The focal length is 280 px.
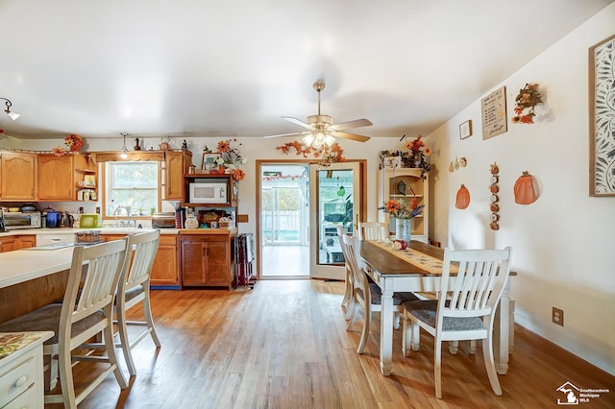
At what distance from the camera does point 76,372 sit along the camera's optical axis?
6.65ft

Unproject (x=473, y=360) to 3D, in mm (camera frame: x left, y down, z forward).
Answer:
(-1282, 1208, 2176)

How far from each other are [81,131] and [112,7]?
3334 millimetres

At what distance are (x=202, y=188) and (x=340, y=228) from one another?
7.98ft

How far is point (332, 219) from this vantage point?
4.62 metres

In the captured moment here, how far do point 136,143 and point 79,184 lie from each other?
1033mm

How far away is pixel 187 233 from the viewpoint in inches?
155

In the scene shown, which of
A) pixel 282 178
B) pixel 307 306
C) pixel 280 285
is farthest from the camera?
pixel 282 178

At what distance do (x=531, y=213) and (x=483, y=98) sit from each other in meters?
1.39

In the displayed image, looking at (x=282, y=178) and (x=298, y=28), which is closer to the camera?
(x=298, y=28)

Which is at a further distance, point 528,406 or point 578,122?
point 578,122

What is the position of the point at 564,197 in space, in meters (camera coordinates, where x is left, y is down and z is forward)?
(-1.95, -0.05, 2.14)

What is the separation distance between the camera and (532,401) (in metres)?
1.71

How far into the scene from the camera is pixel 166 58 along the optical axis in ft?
7.34

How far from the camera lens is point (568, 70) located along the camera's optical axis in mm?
2086

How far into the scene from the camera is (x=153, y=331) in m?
2.34

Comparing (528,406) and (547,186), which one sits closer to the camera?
(528,406)

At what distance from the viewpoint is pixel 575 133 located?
2.05 m

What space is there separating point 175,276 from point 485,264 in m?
3.74

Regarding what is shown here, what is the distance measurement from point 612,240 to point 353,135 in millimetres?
2040

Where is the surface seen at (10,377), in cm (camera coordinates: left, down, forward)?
(107, 62, 101)

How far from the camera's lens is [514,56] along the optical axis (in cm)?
230

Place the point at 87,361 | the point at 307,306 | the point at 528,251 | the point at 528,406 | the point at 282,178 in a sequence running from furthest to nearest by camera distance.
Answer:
1. the point at 282,178
2. the point at 307,306
3. the point at 528,251
4. the point at 87,361
5. the point at 528,406
